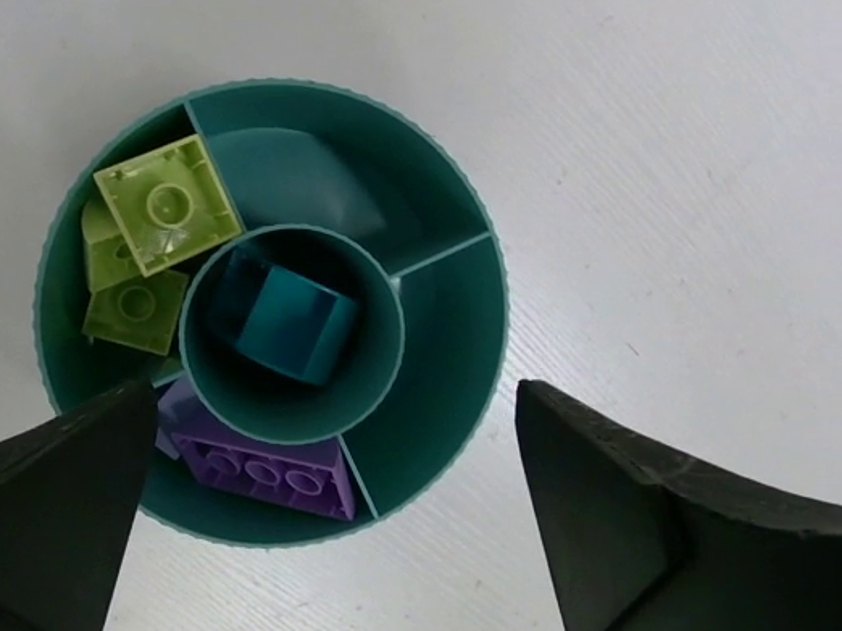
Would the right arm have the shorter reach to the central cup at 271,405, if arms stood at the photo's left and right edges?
no
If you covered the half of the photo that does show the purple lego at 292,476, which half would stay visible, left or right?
right
